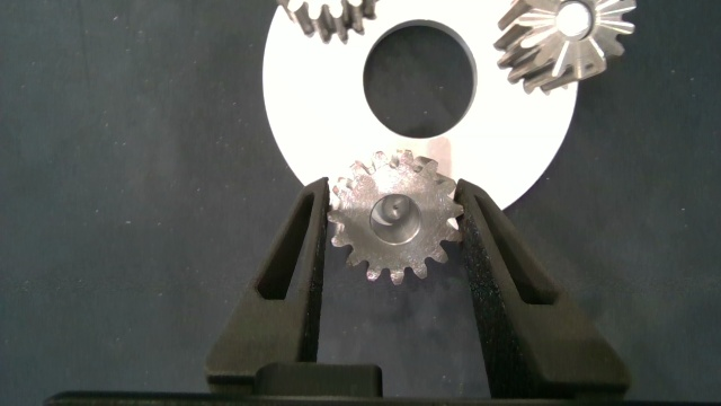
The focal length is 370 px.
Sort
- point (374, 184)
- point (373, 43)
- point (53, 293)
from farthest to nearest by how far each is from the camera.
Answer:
point (53, 293), point (373, 43), point (374, 184)

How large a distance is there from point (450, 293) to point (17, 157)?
8.64 inches

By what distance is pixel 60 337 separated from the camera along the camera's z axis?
0.18 metres

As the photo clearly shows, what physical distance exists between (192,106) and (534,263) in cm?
15.8

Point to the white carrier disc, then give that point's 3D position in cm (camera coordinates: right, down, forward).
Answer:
[521, 134], at (7.3, -3.1, 16.5)

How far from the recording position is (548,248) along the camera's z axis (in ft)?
0.58

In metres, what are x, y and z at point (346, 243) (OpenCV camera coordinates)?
(-0.004, 0.013, 0.115)

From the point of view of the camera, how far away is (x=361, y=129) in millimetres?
164

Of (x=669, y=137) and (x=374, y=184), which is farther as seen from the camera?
(x=669, y=137)

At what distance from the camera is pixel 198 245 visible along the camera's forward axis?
17.8 centimetres

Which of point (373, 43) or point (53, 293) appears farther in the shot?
point (53, 293)

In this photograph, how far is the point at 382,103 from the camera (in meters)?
0.17

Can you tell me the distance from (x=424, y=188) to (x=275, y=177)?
8.6 centimetres

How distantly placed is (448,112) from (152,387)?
20.2 cm

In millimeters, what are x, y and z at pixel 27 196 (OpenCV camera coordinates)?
(-162, -3, 176)

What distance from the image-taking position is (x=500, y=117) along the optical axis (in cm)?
16.4

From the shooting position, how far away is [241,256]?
178 millimetres

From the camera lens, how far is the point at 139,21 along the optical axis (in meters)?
0.17

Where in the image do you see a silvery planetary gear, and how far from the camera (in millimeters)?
(393, 220), 115 millimeters
